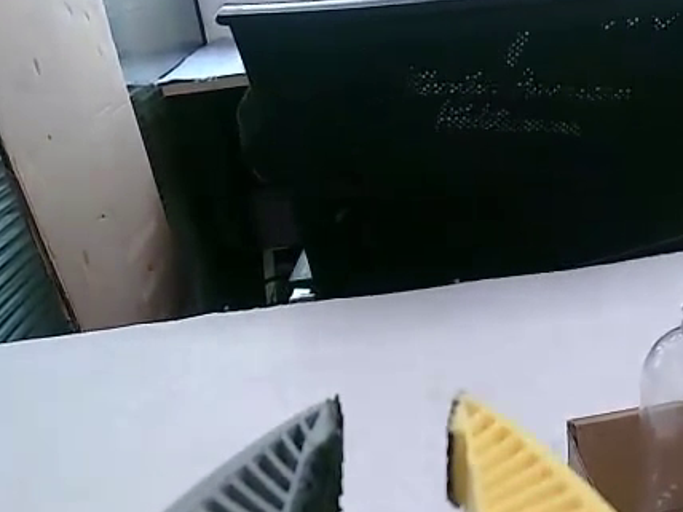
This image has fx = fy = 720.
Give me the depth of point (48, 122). 109.0 centimeters
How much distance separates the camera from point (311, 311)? 48.4 centimeters
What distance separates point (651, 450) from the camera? 23.0 centimeters
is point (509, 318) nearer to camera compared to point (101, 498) no
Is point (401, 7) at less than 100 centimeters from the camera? yes
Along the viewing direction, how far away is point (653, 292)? 43.1 centimeters
